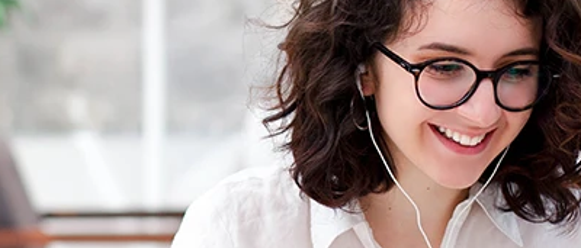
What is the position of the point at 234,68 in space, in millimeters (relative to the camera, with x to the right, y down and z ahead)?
(-224, -221, 5239)

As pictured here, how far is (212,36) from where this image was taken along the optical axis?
522 cm

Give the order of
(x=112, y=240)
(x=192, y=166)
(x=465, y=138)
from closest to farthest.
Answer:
(x=465, y=138), (x=112, y=240), (x=192, y=166)

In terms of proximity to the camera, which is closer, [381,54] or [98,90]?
[381,54]

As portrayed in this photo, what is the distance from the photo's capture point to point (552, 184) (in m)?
1.27

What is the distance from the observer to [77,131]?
17.2ft

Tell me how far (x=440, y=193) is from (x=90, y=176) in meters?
3.99

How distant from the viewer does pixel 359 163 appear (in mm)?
1270

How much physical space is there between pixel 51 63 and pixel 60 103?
17 cm

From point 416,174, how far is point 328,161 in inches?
3.8

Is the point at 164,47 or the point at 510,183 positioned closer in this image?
the point at 510,183

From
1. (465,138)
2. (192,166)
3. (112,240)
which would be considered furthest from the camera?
(192,166)

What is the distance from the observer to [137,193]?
5.18 metres

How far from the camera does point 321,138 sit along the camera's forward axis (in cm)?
127

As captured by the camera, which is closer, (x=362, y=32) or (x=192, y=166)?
(x=362, y=32)

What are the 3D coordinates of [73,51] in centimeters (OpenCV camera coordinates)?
(-86, -29, 522)

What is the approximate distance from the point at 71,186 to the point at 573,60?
164 inches

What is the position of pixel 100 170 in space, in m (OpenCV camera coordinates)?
(-0.75, 0.18, 5.19)

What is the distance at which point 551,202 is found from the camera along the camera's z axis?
130 centimetres

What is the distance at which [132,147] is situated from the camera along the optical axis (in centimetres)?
519

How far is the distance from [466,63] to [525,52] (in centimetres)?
6

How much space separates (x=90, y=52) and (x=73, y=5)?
0.66ft

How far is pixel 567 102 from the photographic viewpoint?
119cm
